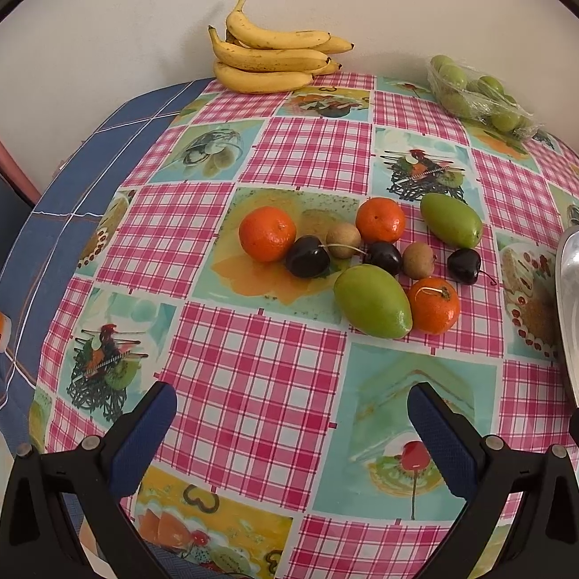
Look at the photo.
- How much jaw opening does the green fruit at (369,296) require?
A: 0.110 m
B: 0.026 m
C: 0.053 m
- C
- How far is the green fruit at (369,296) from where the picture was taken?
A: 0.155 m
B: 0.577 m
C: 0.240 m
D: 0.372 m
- A
